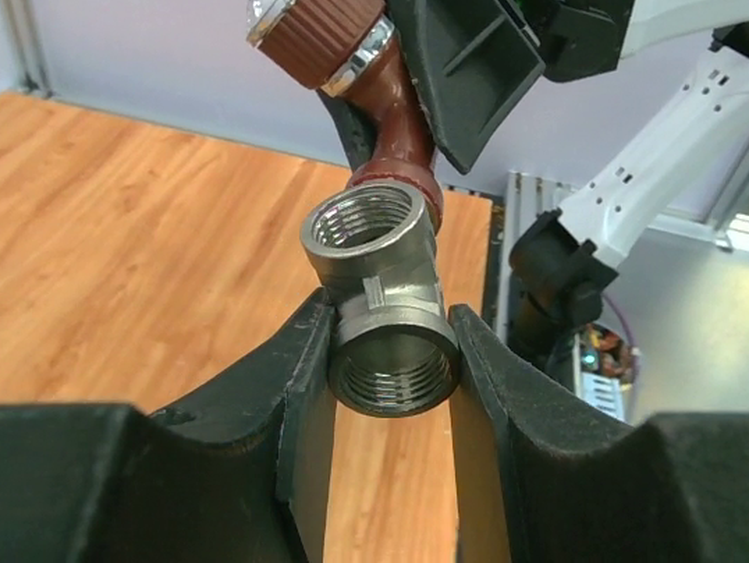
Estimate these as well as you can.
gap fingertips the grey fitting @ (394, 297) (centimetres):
2.7
